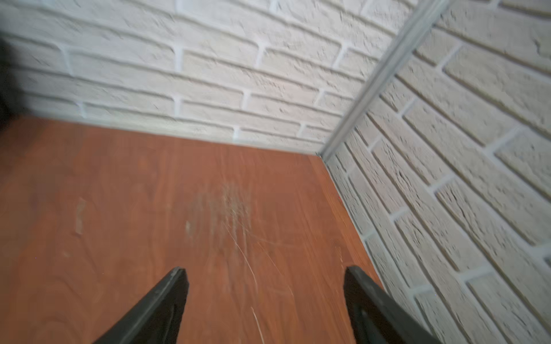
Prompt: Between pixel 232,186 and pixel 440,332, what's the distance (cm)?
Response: ~42.9 centimetres

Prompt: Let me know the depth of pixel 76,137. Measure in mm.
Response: Its depth is about 342 millimetres.

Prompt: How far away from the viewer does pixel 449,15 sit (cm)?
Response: 35.0 centimetres from the camera.

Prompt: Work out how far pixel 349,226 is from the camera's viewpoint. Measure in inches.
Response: 16.9 inches.

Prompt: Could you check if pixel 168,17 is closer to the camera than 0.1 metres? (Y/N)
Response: N.

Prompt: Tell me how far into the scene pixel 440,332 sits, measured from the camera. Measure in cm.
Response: 32.2 centimetres, roughly.

